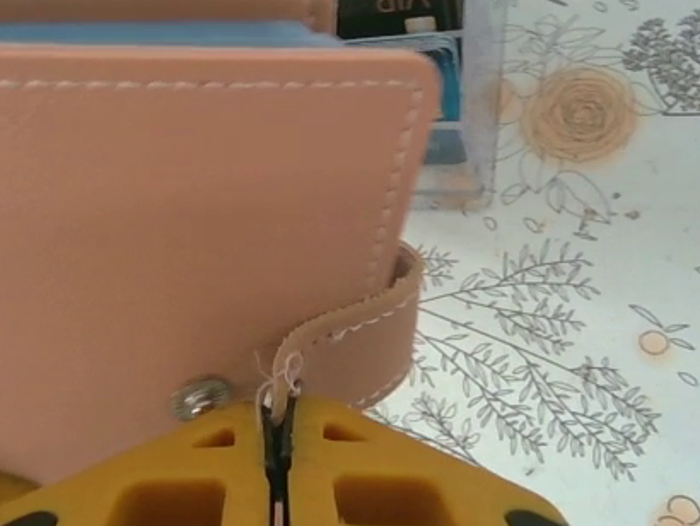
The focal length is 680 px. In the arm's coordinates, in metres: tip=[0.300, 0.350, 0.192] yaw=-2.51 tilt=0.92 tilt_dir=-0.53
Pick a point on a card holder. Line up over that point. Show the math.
Card holder: at (103, 245)
Where the gripper would land: (506, 439)
Gap right in the picture ≈ -0.006 m
Gap up in the picture ≈ 0.021 m
Picture right, in the arm's axes = (cos(yaw), sin(yaw)) = (cos(-2.51), sin(-2.51)) = (-0.807, -0.590)
Picture up, in the arm's axes = (-sin(yaw), cos(yaw)) = (0.590, -0.807)
Move = gap right × picture right + gap up × picture up = -0.006 × (-0.807, -0.590) + 0.021 × (0.590, -0.807) = (0.017, -0.013) m
Goal = tip + move = (0.300, 0.350) + (0.017, -0.013) = (0.317, 0.337) m
Length of the move = √(0.017² + (-0.013)²) = 0.021 m
Lined up before the move (within 0.02 m)? 0.021 ≥ 0.02, so no
